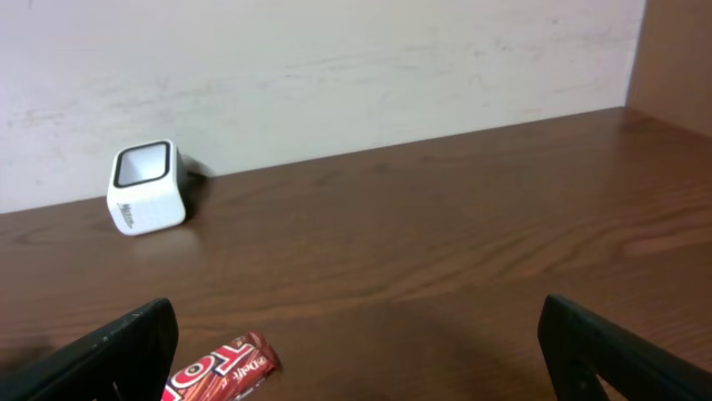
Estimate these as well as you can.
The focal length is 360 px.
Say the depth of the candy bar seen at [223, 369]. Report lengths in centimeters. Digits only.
25.4
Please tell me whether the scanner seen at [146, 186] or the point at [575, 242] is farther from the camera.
scanner seen at [146, 186]
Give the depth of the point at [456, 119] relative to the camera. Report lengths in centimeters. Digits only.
60.1
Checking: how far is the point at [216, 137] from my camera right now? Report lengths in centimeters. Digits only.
56.9
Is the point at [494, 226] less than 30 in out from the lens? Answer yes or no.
Yes.
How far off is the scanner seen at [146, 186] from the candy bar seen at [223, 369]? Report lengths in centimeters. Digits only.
29.5
